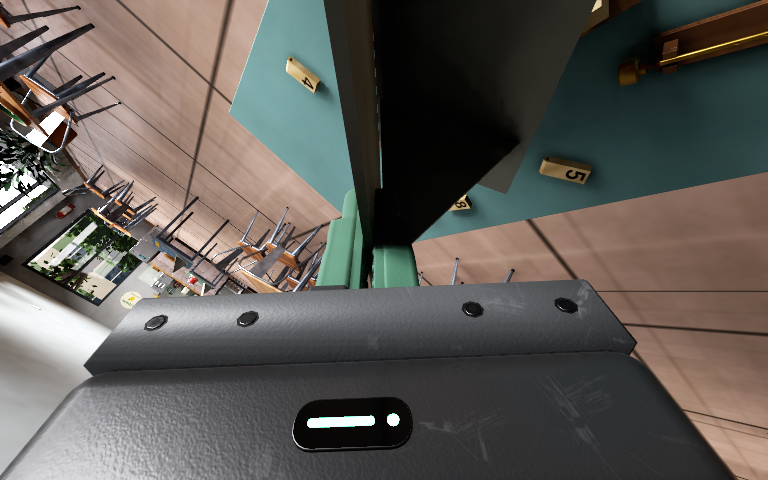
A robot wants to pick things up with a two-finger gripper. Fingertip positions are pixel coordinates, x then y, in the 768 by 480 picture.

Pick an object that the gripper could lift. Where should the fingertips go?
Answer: [[285, 63], [322, 90]]

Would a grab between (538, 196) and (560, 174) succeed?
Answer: No

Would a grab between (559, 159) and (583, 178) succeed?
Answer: No

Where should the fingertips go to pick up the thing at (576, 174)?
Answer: [[554, 180], [576, 153]]

